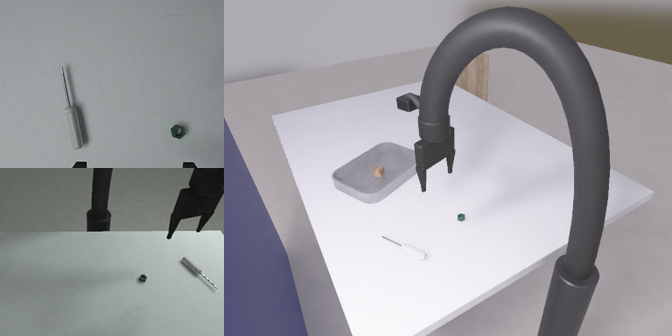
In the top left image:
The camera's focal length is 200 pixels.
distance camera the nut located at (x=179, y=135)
The depth is 12 inches.

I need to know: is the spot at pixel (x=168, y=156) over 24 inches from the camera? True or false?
False

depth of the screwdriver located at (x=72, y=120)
The screwdriver located at (x=72, y=120) sits about 12 inches away.

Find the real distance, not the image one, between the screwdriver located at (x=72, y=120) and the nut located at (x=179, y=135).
Best guess: 7 inches.

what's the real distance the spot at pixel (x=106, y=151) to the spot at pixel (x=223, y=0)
Roughly 12 inches.

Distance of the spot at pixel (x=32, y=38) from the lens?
Maybe 13 inches.

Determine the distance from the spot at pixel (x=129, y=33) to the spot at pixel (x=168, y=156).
About 8 inches apart.

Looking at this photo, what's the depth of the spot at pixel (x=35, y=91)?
That's 13 inches.

